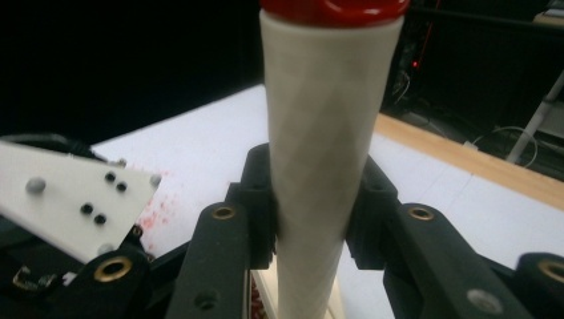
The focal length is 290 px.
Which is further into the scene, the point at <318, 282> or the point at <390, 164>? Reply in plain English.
Of the point at <318, 282> and the point at <390, 164>, the one farther from the camera is the point at <390, 164>.

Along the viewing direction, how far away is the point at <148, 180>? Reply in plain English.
As far as I can tell, the point at <148, 180> is 6.2 in from the camera.

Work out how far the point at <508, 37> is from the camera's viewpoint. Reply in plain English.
From the lens, the point at <508, 37> is about 51.7 in away.

